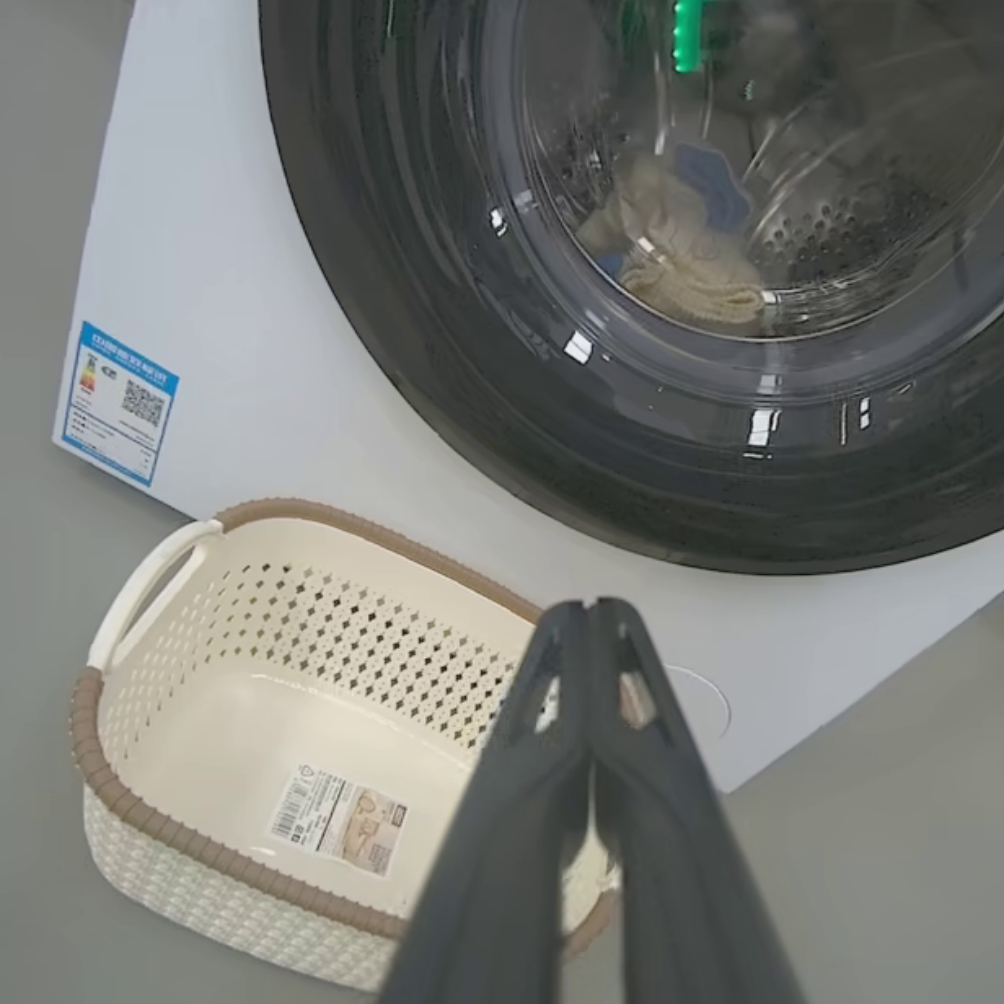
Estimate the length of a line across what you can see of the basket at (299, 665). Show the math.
Real size ≈ 23.0 cm
Opposite edges: (188, 926), (362, 520)
Size in pixels = √((362 - 188)² + (926 - 520)²) = 442 px
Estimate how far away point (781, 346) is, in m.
0.464
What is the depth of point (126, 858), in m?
0.345
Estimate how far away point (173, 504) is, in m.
0.570
